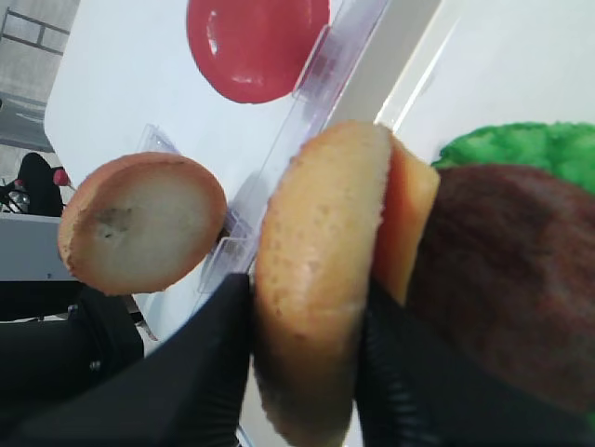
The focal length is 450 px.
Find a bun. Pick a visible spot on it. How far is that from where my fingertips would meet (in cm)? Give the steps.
Where the fingertips would meet: at (298, 302), depth ≈ 12.2 cm
Bun: at (321, 280), depth ≈ 8.9 cm
Ahead = object depth - fingertip depth = 8.9 - 12.2 = -3.3 cm
Right of the fingertips ≈ 0.5 cm
Down from the fingertips ≈ -1.1 cm
Total distance = sqrt(ahead^2 + right^2 + down^2) = sqrt((-3.3)^2 + 0.5^2 + (-1.1)^2) = 3.5 cm
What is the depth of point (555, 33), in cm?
18.6
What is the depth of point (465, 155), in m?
0.177
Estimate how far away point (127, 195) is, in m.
0.247
